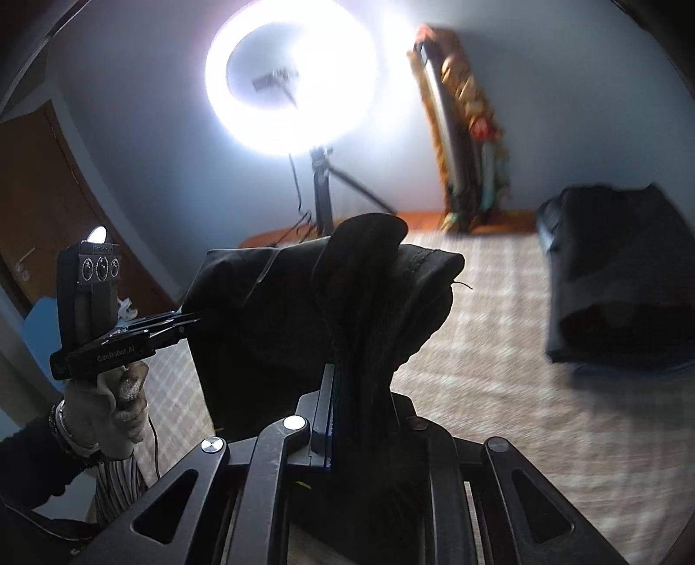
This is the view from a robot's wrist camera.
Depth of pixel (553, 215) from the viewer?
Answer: 24.8 cm
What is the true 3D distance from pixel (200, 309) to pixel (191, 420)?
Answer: 21.6 cm
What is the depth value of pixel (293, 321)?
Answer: 17.8 cm
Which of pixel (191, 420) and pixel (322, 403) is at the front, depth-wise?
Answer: pixel (322, 403)
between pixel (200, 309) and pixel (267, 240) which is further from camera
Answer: pixel (267, 240)
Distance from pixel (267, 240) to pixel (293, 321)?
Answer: 59.1 cm
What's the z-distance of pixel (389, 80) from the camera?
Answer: 31.7 cm
